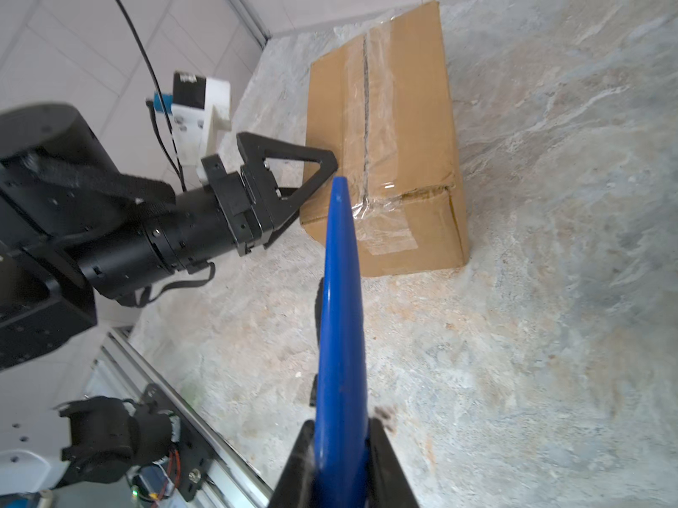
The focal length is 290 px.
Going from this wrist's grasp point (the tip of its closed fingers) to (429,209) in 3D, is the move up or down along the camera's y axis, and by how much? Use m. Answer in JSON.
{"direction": "up", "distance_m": 0.088}

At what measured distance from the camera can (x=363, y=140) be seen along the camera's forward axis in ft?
0.797

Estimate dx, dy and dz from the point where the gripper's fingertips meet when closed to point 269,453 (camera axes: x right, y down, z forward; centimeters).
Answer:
(-8.8, 18.7, 26.6)

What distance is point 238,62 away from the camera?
2.369ft

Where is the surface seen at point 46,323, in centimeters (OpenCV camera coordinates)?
(-19.8, 4.4, 18.8)

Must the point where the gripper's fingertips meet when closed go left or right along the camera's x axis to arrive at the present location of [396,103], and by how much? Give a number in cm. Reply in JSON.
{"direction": "right", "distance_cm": 4.8}

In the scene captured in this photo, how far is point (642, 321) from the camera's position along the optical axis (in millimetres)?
246

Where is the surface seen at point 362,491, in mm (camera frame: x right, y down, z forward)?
(5, 48, 59)

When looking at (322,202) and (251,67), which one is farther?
(251,67)

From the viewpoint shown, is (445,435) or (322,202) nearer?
(322,202)

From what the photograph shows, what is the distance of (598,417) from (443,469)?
14.1cm

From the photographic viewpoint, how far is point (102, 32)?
524mm

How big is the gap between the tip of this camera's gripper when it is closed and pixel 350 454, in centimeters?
3.2

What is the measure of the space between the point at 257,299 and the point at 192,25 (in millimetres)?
572

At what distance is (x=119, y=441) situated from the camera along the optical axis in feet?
1.104

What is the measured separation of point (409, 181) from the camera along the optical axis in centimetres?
21.5

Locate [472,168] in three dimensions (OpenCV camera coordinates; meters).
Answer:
(0.165, -0.097, 0.363)

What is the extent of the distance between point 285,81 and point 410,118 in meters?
0.481

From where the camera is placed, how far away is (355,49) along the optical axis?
0.920ft

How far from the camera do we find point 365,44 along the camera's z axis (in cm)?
27.7

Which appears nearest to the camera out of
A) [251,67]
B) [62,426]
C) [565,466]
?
[565,466]

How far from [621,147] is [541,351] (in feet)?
0.688

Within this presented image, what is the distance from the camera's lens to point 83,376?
59.4 cm

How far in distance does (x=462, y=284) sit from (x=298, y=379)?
23.5 centimetres

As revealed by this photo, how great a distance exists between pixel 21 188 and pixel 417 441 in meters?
0.362

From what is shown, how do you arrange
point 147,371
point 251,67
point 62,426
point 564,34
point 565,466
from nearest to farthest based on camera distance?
point 565,466
point 62,426
point 564,34
point 147,371
point 251,67

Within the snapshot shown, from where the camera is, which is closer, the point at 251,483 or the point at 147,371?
the point at 251,483
